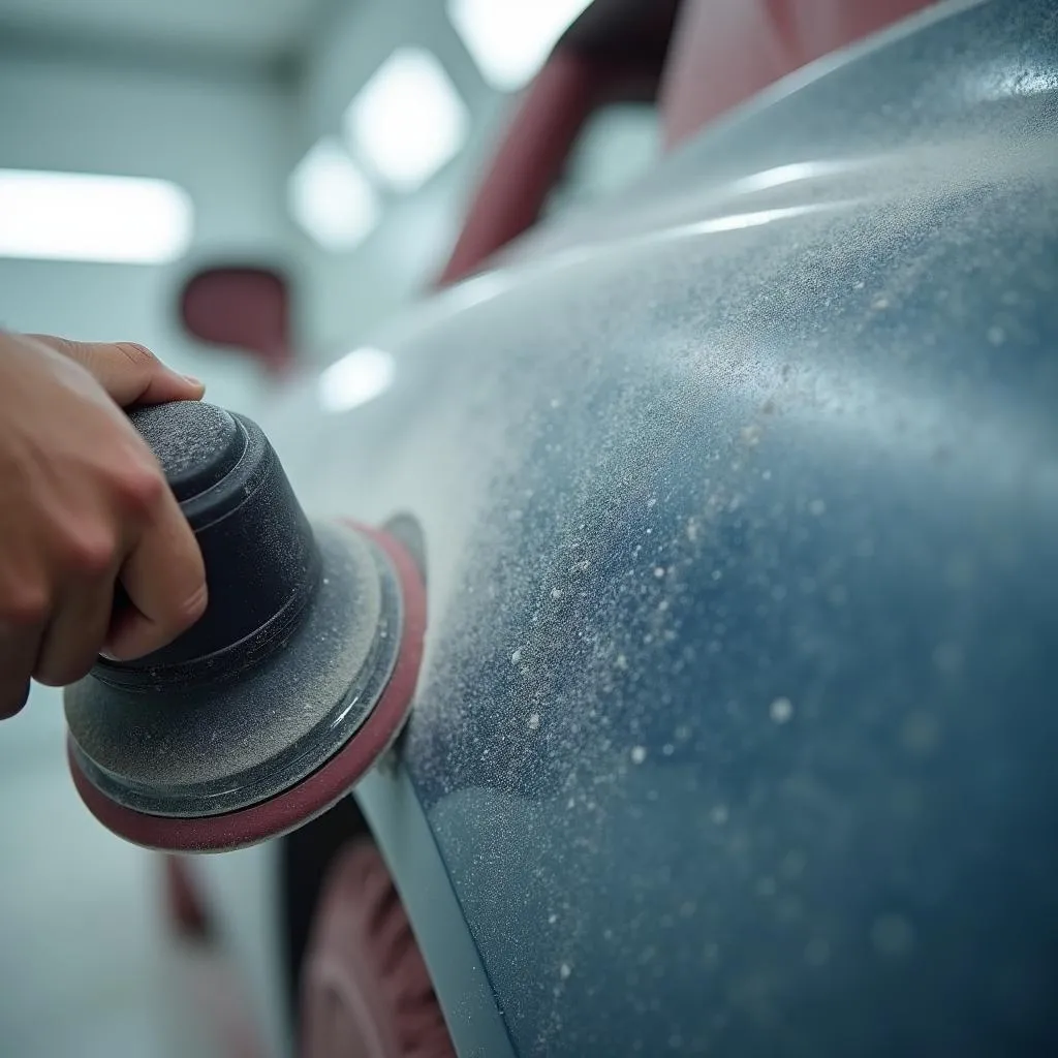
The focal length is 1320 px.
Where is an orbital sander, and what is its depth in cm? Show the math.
Position in the image: (250, 658)
Edges: (195, 848), (272, 448)
Apparent size = sqrt((272 - 195)**2 + (848 - 448)**2) = 407 px
Actual size ~ 14.7 cm
Depth = focal length * actual size / apparent size = 1320 * 14.7 / 407 = 47.7 cm
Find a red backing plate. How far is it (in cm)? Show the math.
Position in the image: (308, 788)
Edges: (159, 848), (426, 626)
Apparent size = sqrt((426 - 159)**2 + (848 - 626)**2) = 347 px
Actual size ~ 12.7 cm
Depth = focal length * actual size / apparent size = 1320 * 12.7 / 347 = 48.3 cm
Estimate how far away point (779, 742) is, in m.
0.373
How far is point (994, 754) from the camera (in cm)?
35.1
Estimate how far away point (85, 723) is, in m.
0.495
